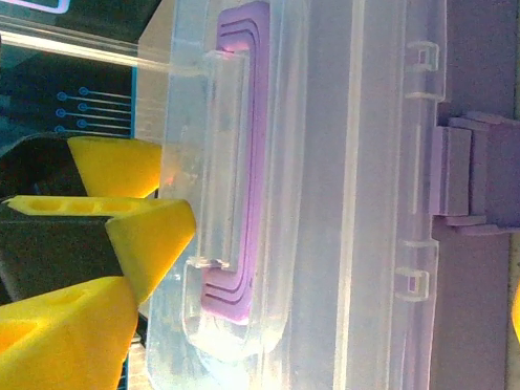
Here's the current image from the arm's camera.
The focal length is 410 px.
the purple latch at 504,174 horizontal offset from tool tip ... Right by 3.0 inches.
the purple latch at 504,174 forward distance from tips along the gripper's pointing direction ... 3.0 inches.
